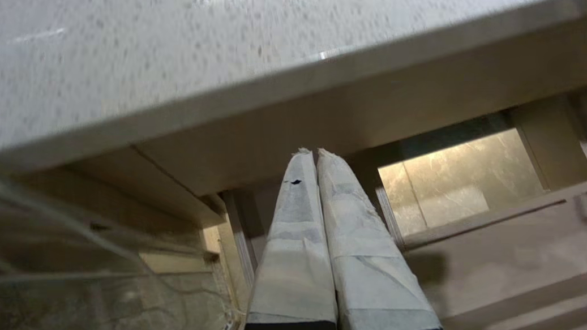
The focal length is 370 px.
> need distance the drawer at (514, 244) to the point at (414, 97)
A rough figure will do. Write numbers in words.
Fifty-six centimetres
> Report the point-to-point distance between the point at (265, 166) and the point at (509, 34). A rough figure will do. Write numbers in words.
Twenty-nine centimetres
> Give me the direct distance from the point at (138, 110) to the point at (570, 231). A rough figure will do. Write numbers in words.
Eighty-six centimetres
